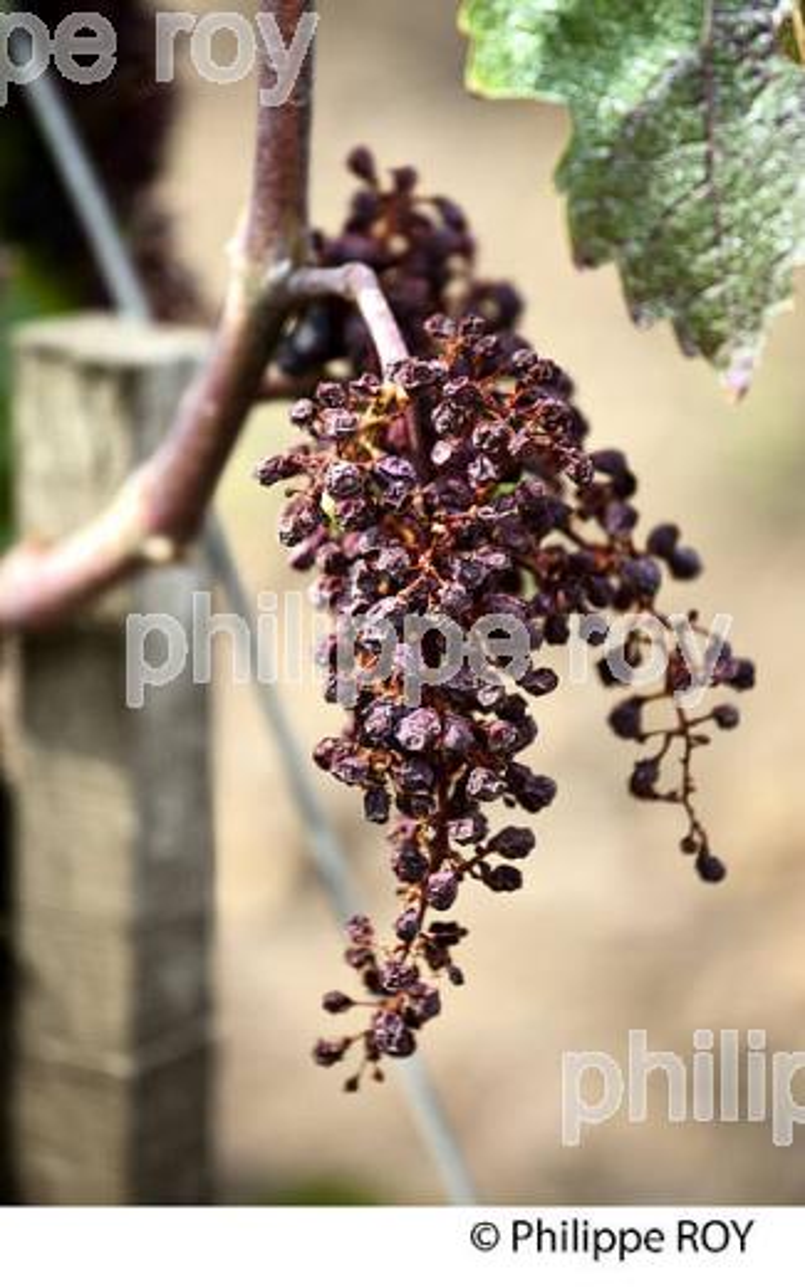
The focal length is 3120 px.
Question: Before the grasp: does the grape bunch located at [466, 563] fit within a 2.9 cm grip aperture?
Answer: nope

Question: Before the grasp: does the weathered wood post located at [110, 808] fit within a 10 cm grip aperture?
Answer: yep

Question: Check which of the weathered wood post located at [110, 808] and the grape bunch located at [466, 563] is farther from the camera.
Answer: the weathered wood post

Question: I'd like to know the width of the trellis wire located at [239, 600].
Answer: 0.3 cm

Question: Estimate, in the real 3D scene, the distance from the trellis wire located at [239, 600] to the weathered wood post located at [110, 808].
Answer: 18.6 cm

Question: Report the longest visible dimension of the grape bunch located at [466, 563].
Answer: 15.8 cm

